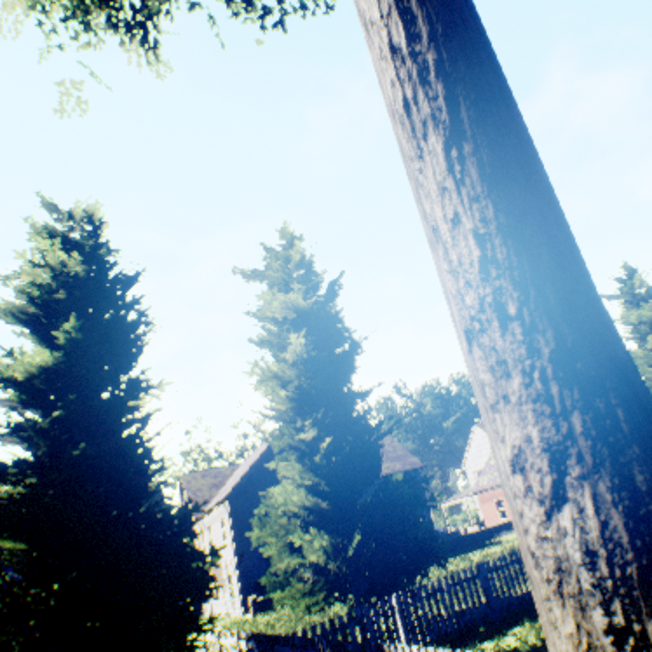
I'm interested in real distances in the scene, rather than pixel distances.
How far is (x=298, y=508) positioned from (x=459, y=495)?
55895mm

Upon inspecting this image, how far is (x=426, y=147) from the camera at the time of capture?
219cm

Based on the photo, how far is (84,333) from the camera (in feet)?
42.8

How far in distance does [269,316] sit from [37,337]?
6511 mm

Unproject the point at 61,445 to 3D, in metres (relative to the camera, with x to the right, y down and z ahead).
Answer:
(-5.50, 2.47, 12.78)

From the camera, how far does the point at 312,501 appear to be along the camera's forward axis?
15.3m

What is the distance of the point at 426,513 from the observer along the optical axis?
173 feet

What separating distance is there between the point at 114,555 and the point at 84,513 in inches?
42.4

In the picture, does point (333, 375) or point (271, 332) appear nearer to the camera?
point (333, 375)

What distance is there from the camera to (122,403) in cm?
1312

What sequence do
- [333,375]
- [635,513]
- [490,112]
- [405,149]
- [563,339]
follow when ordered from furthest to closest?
1. [333,375]
2. [405,149]
3. [490,112]
4. [563,339]
5. [635,513]

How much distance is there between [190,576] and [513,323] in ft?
38.6

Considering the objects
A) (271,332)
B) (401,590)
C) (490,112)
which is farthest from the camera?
(271,332)

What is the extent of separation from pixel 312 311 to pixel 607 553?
15.7 meters

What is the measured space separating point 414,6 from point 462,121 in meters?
0.62

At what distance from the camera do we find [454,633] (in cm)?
1286

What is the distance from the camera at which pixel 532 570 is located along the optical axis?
1.84m

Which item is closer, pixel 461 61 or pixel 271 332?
pixel 461 61

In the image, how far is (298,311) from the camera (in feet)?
56.5

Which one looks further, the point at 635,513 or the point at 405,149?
the point at 405,149

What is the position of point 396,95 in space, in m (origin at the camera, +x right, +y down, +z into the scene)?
(0.31, -1.00, 2.32)

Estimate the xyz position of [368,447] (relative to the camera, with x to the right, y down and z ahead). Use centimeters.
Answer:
(125, 326, 1547)

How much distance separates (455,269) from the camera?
6.81 feet
